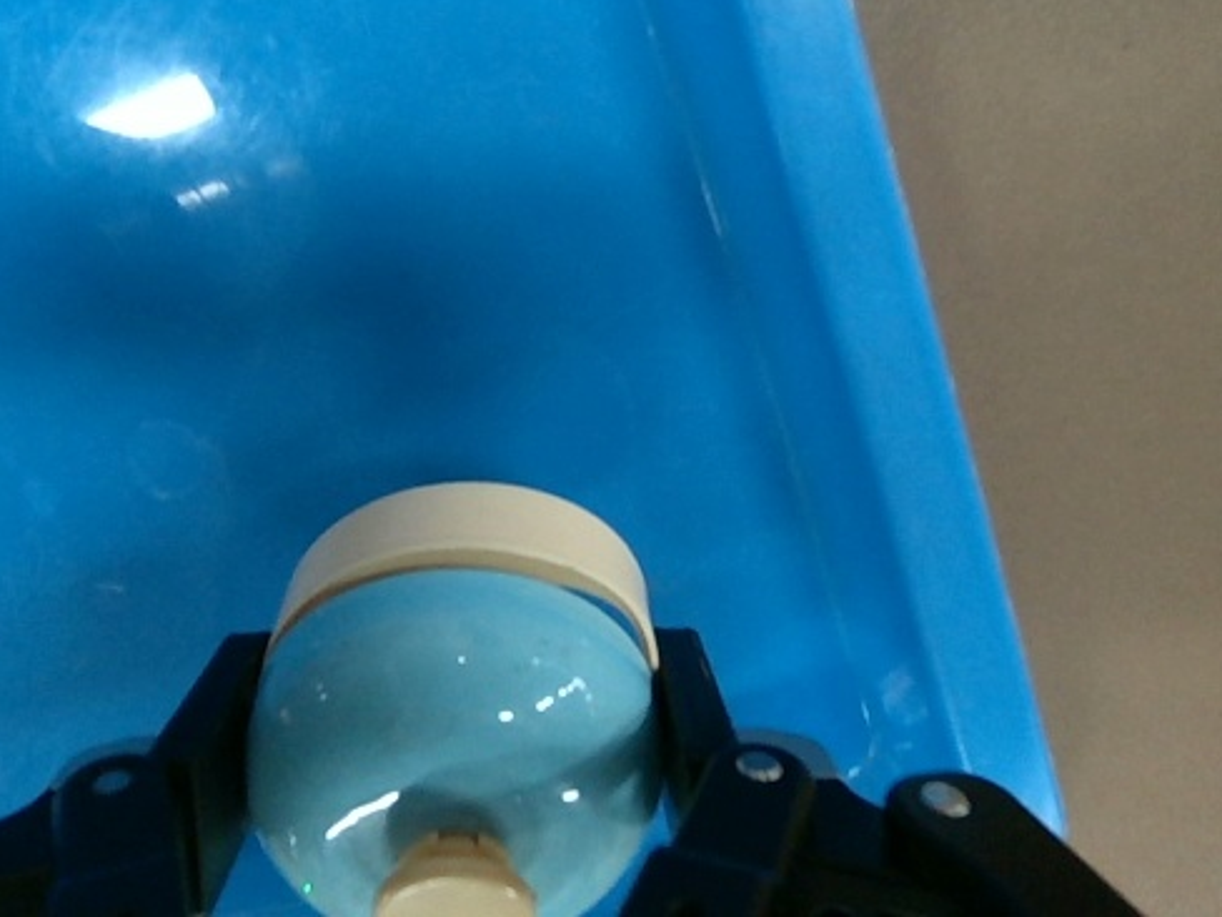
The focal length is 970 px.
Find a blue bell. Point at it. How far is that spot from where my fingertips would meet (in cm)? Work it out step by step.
Where the fingertips would meet: at (460, 672), depth ≈ 16.4 cm
Blue bell: at (456, 717), depth ≈ 11.1 cm
Forward = object depth − fingertip depth = 11.1 − 16.4 = -5.3 cm
Right of the fingertips ≈ 0.3 cm
Down from the fingertips ≈ -1.4 cm
Distance = √(forward² + right² + down²) = √((-5.3)² + 0.3² + (-1.4)²) = 5.5 cm
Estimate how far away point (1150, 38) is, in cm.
15.5
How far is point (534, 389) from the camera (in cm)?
17.4
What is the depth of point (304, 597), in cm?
13.0
